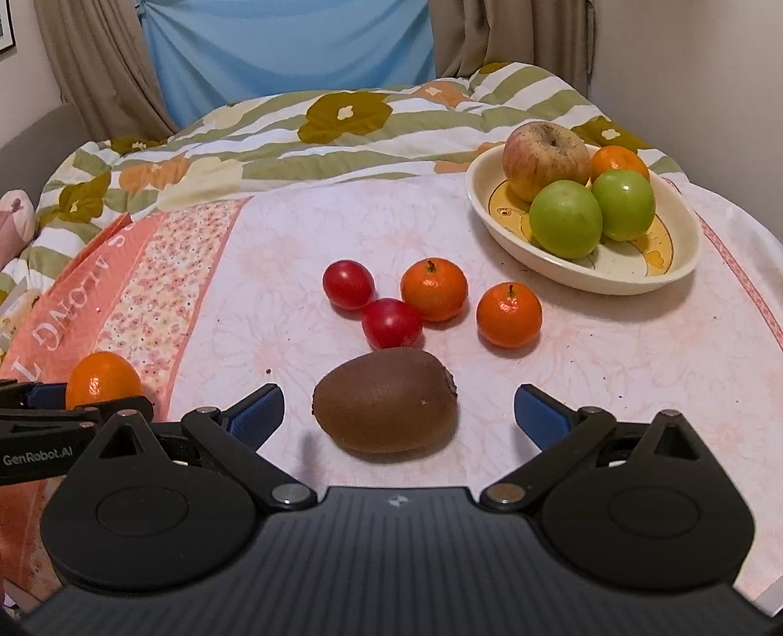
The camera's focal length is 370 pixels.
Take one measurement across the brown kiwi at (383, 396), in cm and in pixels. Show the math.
Physical size: about 3.7 cm
Opposite edges: (377, 351), (392, 452)
Apparent size = sqrt((392 - 377)^2 + (452 - 351)^2) = 102 px
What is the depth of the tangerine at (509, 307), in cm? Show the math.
Physical size: about 3.6 cm
Opposite edges: (509, 282), (509, 348)
Apparent size = 348 - 282 = 66 px
Depth = focal length * physical size / apparent size = 370 * 3.6 / 66 = 20.2 cm
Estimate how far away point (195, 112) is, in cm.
126.0
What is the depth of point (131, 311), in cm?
25.1
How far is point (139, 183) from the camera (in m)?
0.790
